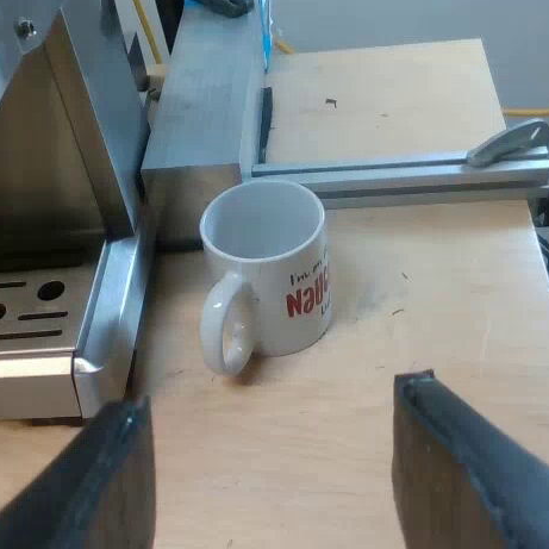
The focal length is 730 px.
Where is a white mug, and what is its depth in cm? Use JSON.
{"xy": [263, 228], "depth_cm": 51.5}
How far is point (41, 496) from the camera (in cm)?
8.6
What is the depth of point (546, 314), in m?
0.504
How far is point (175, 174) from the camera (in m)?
0.550
